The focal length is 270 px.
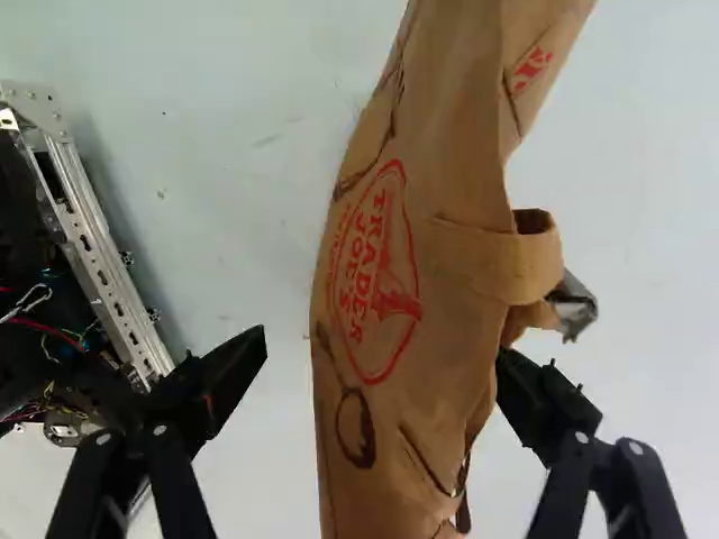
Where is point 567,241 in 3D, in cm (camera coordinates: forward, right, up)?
(37.7, 28.3, 5.7)

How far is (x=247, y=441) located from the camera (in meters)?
0.590

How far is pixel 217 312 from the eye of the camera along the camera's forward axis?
18.23 inches

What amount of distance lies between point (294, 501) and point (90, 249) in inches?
27.51

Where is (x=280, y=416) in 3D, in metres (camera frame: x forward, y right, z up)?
(0.552, -0.182, -0.276)

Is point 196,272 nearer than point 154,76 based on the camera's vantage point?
No

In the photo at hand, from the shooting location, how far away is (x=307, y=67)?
31.0 centimetres

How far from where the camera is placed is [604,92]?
30.2cm

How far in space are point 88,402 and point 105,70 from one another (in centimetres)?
45.5

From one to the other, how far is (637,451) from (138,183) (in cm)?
56.6

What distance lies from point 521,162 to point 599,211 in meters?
0.129

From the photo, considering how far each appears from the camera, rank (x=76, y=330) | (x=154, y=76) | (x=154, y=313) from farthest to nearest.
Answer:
(x=154, y=313), (x=76, y=330), (x=154, y=76)

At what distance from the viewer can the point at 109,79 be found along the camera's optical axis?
33.5 cm

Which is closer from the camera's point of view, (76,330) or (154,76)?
(154,76)

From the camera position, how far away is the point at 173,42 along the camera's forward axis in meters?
0.313

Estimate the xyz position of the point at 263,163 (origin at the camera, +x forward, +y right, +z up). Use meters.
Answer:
(0.359, -0.142, 0.160)

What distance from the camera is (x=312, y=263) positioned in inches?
16.05

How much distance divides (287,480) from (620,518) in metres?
0.725

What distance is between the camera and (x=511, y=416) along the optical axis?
0.446 feet

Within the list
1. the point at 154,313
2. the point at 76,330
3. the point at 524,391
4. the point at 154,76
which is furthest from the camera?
the point at 154,313

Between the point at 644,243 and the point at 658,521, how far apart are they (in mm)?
435

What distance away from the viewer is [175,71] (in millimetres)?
327

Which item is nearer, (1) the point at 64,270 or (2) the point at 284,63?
(2) the point at 284,63
